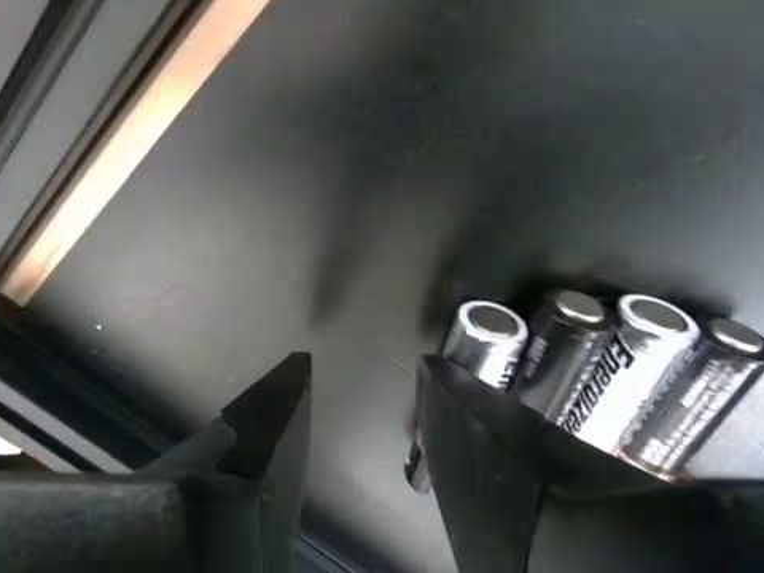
### Pushing it toward the image centre, which direction does the silvery-white battery seen at (658, 331) go: left or right?
left

### Is a rightward move in the image the correct choice for getting from the silvery-white battery seen at (658, 331) to the silvery battery seen at (489, 333)?
no

